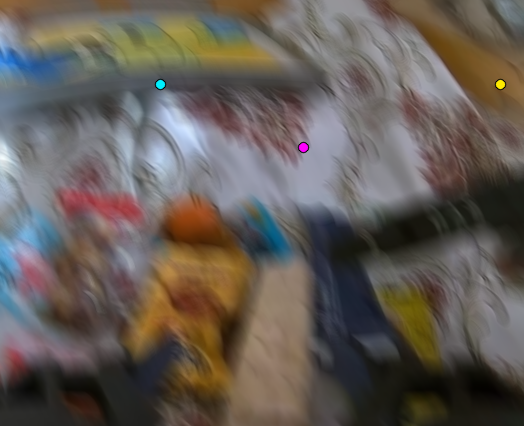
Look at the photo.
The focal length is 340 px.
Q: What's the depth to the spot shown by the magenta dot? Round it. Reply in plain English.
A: That's 33 cm.
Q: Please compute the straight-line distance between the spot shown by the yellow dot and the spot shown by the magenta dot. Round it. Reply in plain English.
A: My estimate is 43 cm.
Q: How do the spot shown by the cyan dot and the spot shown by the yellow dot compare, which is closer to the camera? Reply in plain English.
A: The spot shown by the cyan dot is closer.
